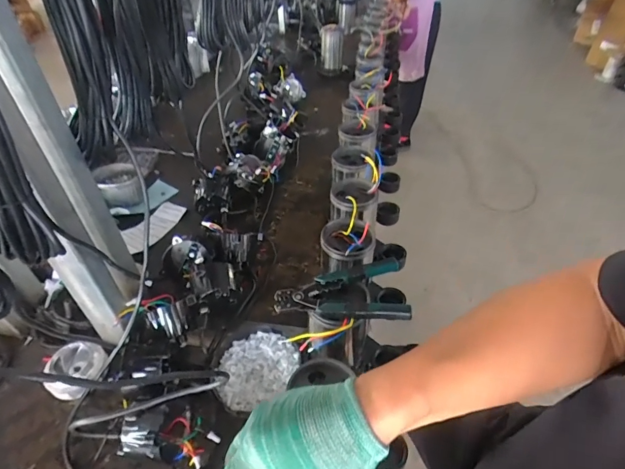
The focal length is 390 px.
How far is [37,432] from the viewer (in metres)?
0.610

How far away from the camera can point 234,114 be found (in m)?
1.182

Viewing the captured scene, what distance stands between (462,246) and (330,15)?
1.362m

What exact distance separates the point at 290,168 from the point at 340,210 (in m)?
0.418

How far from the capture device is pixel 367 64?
48.07 inches

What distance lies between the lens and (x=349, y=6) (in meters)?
2.000

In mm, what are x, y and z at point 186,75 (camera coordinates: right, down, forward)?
(-248, -314, 772)

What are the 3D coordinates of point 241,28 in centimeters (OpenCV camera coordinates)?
(-18.0, -52.1, 99.2)

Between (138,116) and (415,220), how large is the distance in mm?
1459

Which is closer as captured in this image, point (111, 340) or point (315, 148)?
point (111, 340)

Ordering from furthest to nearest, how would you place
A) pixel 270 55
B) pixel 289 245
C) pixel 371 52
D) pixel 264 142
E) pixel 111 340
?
1. pixel 270 55
2. pixel 371 52
3. pixel 264 142
4. pixel 289 245
5. pixel 111 340

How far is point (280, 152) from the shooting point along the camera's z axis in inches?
43.76

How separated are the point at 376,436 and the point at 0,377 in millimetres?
702

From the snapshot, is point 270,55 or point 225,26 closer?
point 225,26

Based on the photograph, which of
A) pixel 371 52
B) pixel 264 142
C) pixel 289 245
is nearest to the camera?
pixel 289 245

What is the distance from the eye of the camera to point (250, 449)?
11.06 inches

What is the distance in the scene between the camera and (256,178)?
1033 mm

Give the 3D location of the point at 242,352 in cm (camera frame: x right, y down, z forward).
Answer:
(-11.9, 20.1, 66.6)

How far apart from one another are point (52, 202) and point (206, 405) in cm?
36.9

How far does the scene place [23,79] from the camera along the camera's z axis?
44.2 centimetres

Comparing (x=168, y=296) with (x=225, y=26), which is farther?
(x=225, y=26)

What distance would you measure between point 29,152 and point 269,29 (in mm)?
1872

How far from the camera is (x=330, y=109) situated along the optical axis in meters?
1.391
